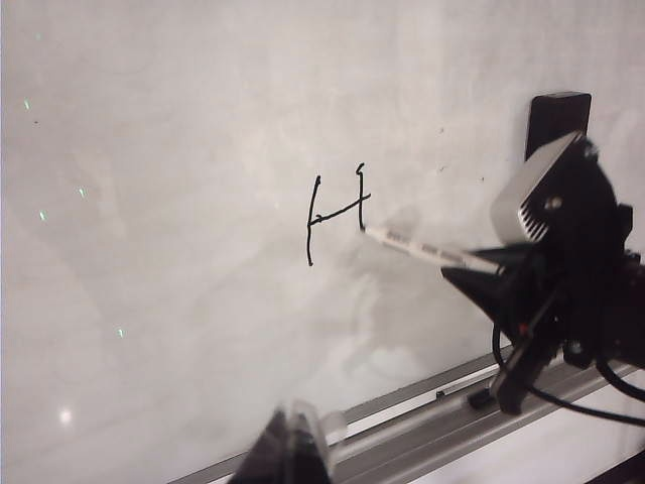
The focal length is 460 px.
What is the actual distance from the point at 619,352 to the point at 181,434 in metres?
0.339

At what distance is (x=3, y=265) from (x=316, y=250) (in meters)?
0.219

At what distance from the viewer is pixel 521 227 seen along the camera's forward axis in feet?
0.774

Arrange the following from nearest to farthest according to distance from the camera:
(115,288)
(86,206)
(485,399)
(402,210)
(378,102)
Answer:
(86,206) < (115,288) < (378,102) < (402,210) < (485,399)

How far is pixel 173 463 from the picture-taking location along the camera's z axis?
0.406 meters

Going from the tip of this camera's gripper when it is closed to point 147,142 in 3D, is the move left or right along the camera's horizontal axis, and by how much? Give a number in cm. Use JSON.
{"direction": "left", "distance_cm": 11.2}

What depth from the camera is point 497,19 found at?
1.244ft

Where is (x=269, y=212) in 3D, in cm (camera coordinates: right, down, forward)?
(-4.8, -2.4, 35.8)

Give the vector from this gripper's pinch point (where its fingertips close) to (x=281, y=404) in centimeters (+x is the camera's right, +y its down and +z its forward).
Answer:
(-3.7, 11.5, 33.8)

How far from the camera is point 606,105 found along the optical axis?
0.466 meters

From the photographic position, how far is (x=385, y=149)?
1.250 ft

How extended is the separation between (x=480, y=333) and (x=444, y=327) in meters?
0.055

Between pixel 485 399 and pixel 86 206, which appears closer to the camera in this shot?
pixel 86 206

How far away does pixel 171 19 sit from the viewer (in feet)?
0.928

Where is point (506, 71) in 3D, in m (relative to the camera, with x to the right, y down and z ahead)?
(0.153, -0.151, 0.402)

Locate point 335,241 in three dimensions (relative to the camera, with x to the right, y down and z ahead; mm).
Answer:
(3, -2, 393)

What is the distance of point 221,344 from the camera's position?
1.253 feet

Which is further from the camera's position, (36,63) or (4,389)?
(4,389)

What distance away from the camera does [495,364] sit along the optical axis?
0.540 metres

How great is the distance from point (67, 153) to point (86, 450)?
0.779ft

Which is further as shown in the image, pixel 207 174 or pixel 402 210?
pixel 402 210

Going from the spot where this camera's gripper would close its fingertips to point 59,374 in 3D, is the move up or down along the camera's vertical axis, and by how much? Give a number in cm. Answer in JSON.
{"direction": "down", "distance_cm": 5.8}

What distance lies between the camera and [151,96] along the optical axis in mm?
294

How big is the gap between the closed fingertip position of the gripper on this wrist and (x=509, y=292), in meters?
0.219

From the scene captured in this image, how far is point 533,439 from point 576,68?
1.436ft

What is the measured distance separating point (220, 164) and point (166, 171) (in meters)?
0.037

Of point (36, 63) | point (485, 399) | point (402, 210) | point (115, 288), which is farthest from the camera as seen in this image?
point (485, 399)
